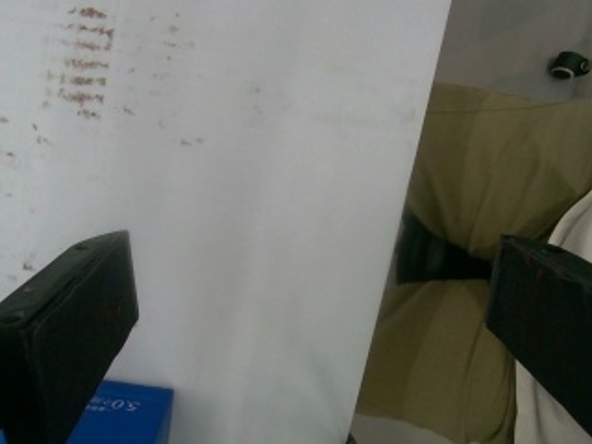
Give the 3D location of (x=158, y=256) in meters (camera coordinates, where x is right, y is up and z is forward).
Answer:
(-0.102, -0.025, 0.289)

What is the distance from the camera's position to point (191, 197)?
288mm

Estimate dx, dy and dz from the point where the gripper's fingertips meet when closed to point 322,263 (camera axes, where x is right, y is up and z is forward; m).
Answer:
(0.018, -0.024, 0.192)

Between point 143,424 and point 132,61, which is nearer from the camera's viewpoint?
point 143,424

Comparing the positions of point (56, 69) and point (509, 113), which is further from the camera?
point (509, 113)

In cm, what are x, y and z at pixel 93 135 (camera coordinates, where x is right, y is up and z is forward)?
(-14.4, 6.1, 27.6)

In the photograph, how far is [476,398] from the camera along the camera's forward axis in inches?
17.01

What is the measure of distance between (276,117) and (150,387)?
0.220m

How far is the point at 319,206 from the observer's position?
0.302 m

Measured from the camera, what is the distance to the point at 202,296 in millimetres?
296

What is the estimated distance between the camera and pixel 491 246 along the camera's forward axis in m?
0.493

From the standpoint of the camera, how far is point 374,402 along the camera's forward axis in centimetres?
47.0

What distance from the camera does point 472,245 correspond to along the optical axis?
50.4cm

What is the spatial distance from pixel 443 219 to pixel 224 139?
1.057ft

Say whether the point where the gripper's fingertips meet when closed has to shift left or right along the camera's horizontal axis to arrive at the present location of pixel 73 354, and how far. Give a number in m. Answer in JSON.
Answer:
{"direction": "left", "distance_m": 0.042}

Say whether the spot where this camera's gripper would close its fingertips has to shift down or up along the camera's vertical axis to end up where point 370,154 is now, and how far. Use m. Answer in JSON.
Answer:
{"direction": "up", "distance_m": 0.058}

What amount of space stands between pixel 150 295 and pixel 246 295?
0.234 feet

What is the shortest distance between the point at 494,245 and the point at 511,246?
1.444ft

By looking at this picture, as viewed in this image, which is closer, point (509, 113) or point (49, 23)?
point (49, 23)

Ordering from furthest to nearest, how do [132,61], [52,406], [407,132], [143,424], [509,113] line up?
1. [509,113]
2. [407,132]
3. [132,61]
4. [143,424]
5. [52,406]

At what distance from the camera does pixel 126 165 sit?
0.281 m

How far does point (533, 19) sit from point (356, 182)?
99.0cm

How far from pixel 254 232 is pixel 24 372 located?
239 millimetres

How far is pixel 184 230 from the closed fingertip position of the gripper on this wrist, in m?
0.195

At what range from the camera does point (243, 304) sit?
0.987 feet

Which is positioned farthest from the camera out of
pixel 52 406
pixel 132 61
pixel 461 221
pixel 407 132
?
pixel 461 221

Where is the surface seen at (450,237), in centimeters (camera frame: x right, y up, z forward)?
(19.4, -2.0, 52.0)
